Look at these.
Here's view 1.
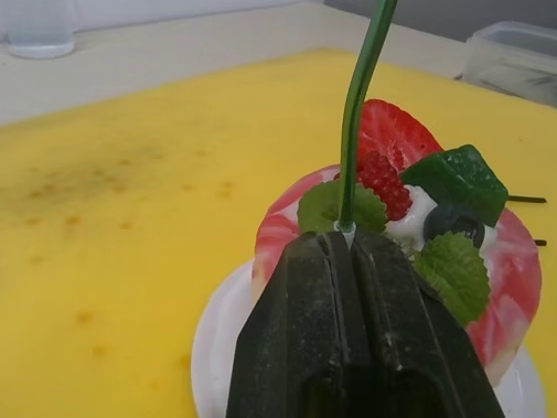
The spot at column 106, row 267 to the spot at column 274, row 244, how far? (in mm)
About 121 millimetres.
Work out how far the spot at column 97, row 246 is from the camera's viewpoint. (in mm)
That's 219 millimetres.
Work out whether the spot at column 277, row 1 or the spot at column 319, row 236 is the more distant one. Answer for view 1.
The spot at column 277, row 1 sits farther back.
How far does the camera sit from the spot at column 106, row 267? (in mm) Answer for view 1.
Estimated at 208 millimetres.
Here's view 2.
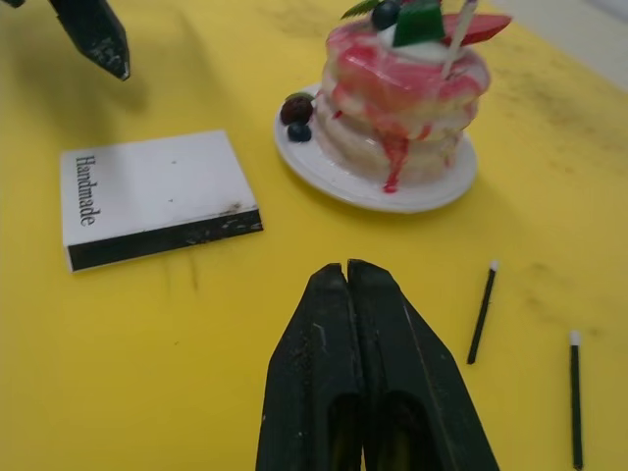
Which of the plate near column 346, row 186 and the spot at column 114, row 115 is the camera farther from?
The spot at column 114, row 115 sits farther back.
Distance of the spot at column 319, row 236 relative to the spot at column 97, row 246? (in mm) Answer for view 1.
My estimate is 163 millimetres.
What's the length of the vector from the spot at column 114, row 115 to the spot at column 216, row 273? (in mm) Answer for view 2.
Roughly 135 millimetres.
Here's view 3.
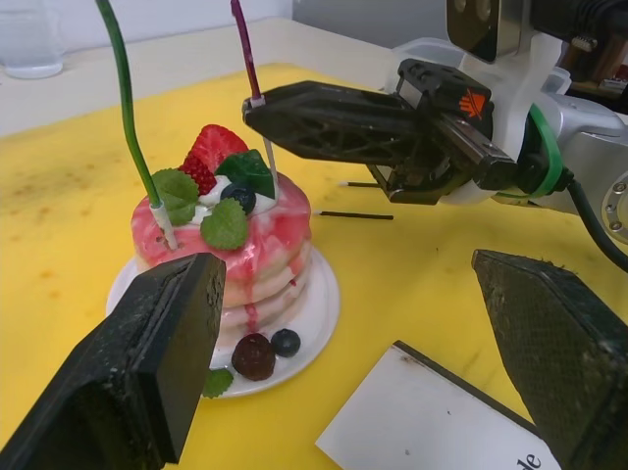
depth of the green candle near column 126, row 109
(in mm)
About 103 millimetres.
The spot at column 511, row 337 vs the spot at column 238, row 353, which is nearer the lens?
I'd say the spot at column 511, row 337.
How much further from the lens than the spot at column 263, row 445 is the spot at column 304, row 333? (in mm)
By about 29 millimetres.
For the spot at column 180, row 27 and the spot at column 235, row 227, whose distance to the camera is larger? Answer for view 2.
The spot at column 180, row 27.
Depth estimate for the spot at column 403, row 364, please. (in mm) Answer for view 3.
Estimated at 200 millimetres.
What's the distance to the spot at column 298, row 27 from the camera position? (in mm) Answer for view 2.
I'd say 349 millimetres.
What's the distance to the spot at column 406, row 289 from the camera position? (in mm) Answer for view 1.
Close to 70 millimetres.
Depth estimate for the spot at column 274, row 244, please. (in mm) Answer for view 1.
The camera is 119 millimetres from the spot at column 274, row 244.
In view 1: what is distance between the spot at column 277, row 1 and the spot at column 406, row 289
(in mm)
~880 millimetres
